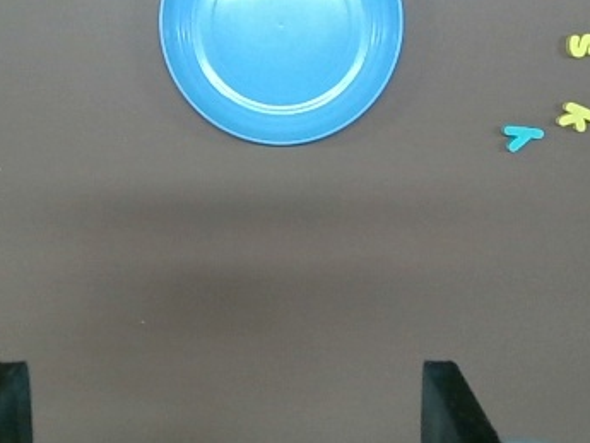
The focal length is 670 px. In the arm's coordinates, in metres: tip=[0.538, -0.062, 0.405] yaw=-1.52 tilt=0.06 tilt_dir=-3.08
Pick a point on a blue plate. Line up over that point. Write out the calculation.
Blue plate: pixel (283, 2)
Spot straight below the gripper: (257, 133)
Gap right in the image ≈ 0.024 m
Gap up in the image ≈ 0.108 m
Image right, in the arm's axes = (cos(yaw), sin(yaw)) = (cos(-1.52), sin(-1.52)) = (0.051, -0.999)
Image up, in the arm's axes = (-sin(yaw), cos(yaw)) = (0.999, 0.051)
Move = gap right * image right + gap up * image up = 0.024 * (0.051, -0.999) + 0.108 * (0.999, 0.051) = (0.109, -0.018) m
Target = tip + move = (0.538, -0.062) + (0.109, -0.018) = (0.647, -0.080) m
Length of the move = sqrt(0.109^2 + (-0.018)^2) = 0.110 m
Lined up already (within 0.02 m)? 0.110 >= 0.02, so no
